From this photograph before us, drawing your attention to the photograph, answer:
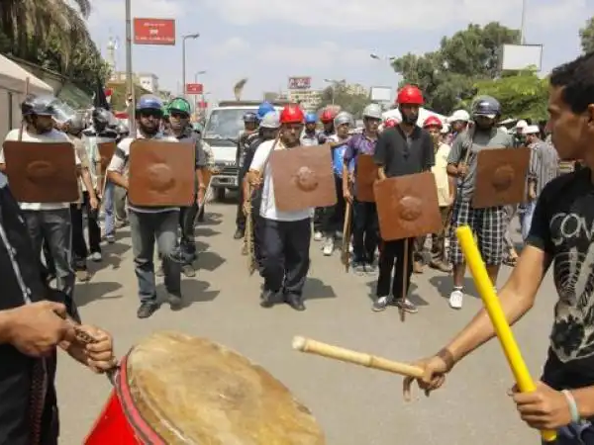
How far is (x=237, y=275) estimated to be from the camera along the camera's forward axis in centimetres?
690

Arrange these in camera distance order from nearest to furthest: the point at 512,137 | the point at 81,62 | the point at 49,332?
the point at 49,332
the point at 512,137
the point at 81,62

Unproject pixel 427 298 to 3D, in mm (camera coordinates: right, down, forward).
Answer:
(1265, 736, 6082)

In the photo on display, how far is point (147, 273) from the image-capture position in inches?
208

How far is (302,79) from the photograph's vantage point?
2680 inches

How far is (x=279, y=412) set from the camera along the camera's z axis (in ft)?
5.62

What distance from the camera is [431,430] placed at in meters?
3.39

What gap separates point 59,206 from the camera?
202 inches

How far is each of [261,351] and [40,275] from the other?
294 cm

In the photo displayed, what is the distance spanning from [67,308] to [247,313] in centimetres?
357

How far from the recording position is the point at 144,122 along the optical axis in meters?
5.29

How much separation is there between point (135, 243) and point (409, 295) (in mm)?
2656

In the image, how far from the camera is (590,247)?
168cm

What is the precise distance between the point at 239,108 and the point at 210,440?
12.1m

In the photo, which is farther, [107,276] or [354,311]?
[107,276]

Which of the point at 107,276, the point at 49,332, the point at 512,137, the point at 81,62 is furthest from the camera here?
the point at 81,62

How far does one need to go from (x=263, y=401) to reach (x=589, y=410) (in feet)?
2.73

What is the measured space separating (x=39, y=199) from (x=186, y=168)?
117 cm

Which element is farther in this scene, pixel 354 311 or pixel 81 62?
pixel 81 62

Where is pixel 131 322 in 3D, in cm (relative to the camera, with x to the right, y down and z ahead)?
(-135, 82, 511)

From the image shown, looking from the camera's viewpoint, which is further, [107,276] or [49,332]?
[107,276]

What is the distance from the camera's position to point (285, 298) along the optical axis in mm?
5789

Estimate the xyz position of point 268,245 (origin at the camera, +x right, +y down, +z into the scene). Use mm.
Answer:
(-247, 204, 5489)
